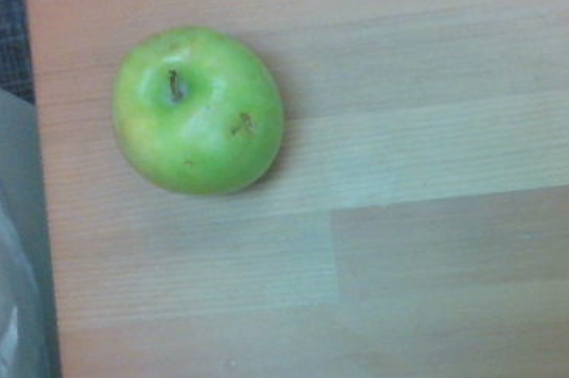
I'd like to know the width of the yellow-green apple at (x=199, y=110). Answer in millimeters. Around 66 mm, I'd say.
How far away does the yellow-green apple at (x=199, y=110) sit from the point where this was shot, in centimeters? About 36.4 cm.
